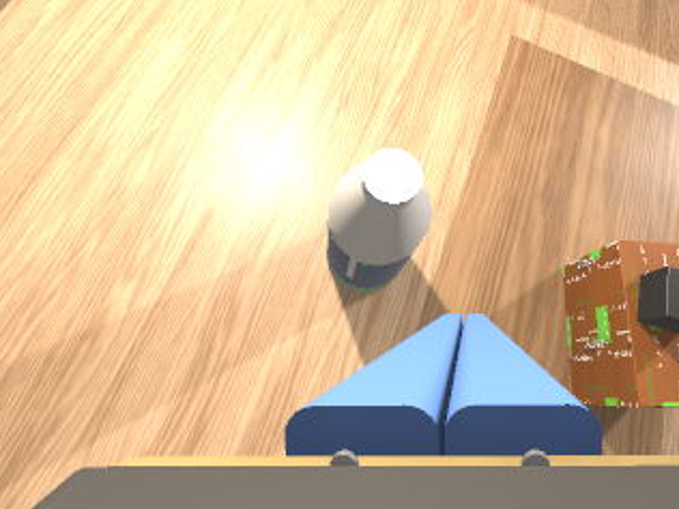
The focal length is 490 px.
Let me know the depth of the box at column 622, row 342. I need it in cm. Number only.
31.8
I'd like to know the distance between the bottle at column 377, row 224 and the box at column 622, row 342. I need it in cm. Number only.
19.6
From this vantage point, how far off is the cube at column 675, row 301? I need it in cm. Number only.
27.9
I need to know if the surface at column 508, row 263 is closer than 64 cm to the camera. (Y/N)
Y
Can you measure the cube at column 675, row 301 to the surface at column 658, row 280? I need it in cm. Number only.
1.9
Would you say the surface at column 209, row 286 is behind the bottle at column 377, row 224, depth-wise, from the camera's view? (Y/N)
Y
Is it the case that the surface at column 658, row 280 is closer to the camera than the surface at column 662, row 61? (Y/N)
Y
